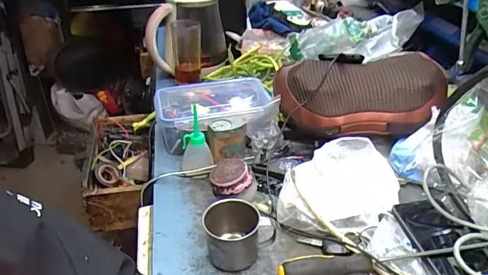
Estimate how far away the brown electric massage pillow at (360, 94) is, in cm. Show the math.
Edge pixels: (274, 93), (447, 80)
Real size: about 30.6 cm
Size in pixels = sqrt((447 - 274)^2 + (93 - 80)^2) = 173 px
Focal length: about 390 px
Depth = focal length * real size / size in pixels = 390 * 30.6 / 173 = 69.0 cm
